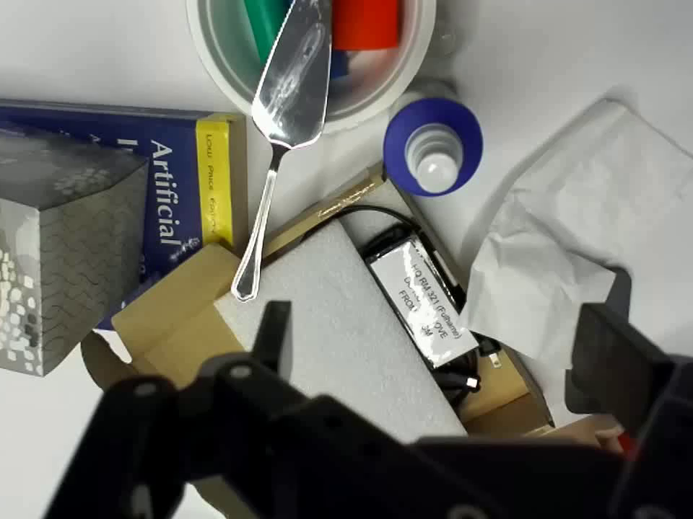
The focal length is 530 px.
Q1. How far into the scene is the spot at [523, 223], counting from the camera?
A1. 39.1 centimetres.

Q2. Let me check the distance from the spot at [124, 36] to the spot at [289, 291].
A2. 22.1 centimetres.

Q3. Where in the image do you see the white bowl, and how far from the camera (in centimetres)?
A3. [202, 34], 33.1 centimetres

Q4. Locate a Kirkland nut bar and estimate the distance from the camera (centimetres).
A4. I can't find the Kirkland nut bar in this picture.

